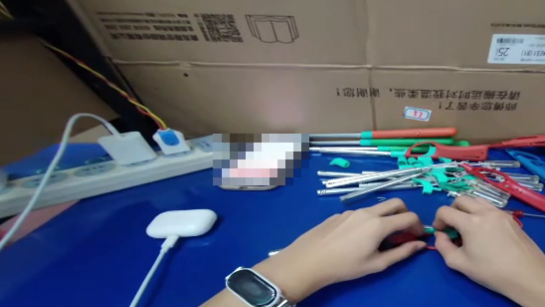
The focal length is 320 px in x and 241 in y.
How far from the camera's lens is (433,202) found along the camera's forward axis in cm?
37.0

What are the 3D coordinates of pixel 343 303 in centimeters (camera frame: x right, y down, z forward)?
(5.5, 17.9, 27.9)

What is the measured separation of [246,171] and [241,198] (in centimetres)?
5.6

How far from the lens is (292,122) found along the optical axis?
23.13 inches

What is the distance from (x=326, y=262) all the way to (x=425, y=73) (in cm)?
37.0

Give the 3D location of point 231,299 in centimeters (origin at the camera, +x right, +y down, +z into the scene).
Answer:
(-3.0, 14.2, 26.1)

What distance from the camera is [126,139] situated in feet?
1.780

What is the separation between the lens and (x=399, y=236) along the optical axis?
1.036ft

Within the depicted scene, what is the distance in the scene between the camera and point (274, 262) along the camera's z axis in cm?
27.7

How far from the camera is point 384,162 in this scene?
0.479m

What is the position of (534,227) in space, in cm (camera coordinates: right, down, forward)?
(28.4, 11.0, 28.1)

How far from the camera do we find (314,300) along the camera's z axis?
0.958ft

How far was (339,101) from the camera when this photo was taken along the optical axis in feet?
1.725

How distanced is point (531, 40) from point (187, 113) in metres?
0.546

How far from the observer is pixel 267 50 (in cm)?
50.5
